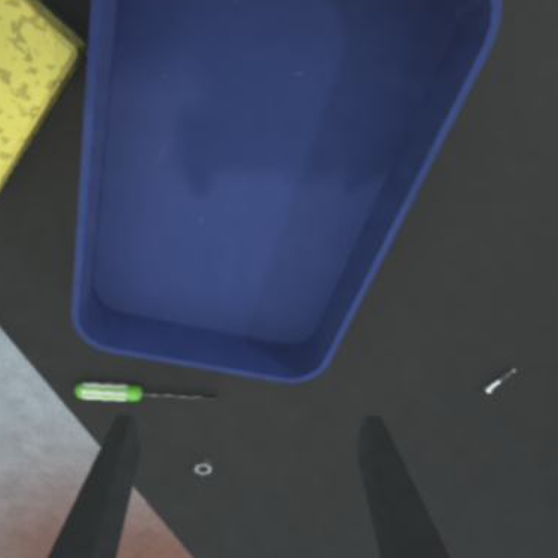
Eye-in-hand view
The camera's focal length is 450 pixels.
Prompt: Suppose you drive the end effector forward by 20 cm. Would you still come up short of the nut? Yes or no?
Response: No

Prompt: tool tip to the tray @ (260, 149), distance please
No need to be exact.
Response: About 15 cm

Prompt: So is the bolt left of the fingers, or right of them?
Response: Right

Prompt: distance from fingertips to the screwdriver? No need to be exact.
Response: About 20 cm

